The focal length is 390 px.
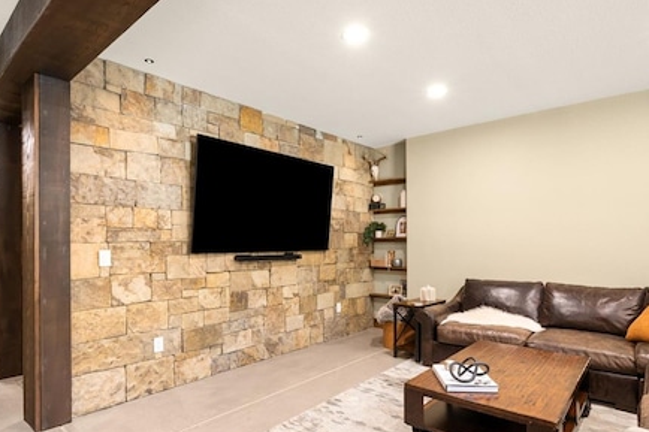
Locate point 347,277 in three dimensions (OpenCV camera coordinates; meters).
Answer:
(0.31, 0.82, 5.08)

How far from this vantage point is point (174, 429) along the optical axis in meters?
2.48

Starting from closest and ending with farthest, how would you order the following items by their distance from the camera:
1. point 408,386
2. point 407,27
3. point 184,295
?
point 408,386
point 407,27
point 184,295

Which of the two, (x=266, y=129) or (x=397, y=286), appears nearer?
(x=266, y=129)

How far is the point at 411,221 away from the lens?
16.2 ft

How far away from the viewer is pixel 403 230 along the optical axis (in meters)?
5.19

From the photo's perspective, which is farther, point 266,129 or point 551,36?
point 266,129

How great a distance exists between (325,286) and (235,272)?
1.31 m

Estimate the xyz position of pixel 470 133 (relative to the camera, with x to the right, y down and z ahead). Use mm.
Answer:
(1686, -929, 4519)

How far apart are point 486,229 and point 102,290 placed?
3769mm

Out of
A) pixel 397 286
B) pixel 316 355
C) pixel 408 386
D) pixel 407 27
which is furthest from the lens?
pixel 397 286

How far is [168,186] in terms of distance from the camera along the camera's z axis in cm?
334

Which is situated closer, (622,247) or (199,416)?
(199,416)

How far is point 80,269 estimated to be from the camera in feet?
9.18

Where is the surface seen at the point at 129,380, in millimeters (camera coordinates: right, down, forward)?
(-1489, 1269, 2964)

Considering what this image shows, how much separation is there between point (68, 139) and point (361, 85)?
225 centimetres

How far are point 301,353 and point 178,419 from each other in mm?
1732

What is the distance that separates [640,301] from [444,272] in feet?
6.19

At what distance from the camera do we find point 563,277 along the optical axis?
3843 millimetres

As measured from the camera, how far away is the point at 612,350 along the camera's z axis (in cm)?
276

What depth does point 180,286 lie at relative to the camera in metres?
3.36

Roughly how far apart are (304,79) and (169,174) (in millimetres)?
1376

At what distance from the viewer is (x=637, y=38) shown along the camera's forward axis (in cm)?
263
